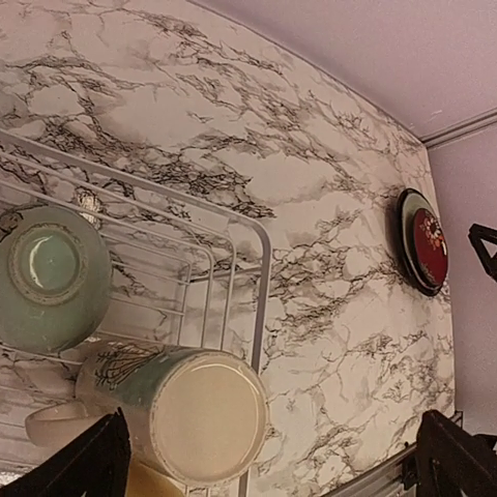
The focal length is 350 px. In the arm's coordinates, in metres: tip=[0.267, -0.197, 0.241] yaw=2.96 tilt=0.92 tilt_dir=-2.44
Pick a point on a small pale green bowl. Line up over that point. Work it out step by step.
Small pale green bowl: pixel (41, 268)
Where the gripper would land: (170, 399)
Error right in the image ≈ -0.060 m
Error up in the image ≈ 0.068 m
Image right, in the arm's axes = (cos(yaw), sin(yaw)) = (cos(2.96), sin(2.96)) = (-0.984, 0.181)
Image up, in the arm's axes = (-sin(yaw), cos(yaw)) = (-0.181, -0.984)
Move = error right · image right + error up · image up = -0.060 · (-0.984, 0.181) + 0.068 · (-0.181, -0.984) = (0.047, -0.078) m
Target = tip + move = (0.267, -0.197) + (0.047, -0.078) = (0.314, -0.275) m
Length of the move = √(0.047² + (-0.078)²) = 0.091 m
Lined up already (within 0.02 m)? 0.091 ≥ 0.02, so no
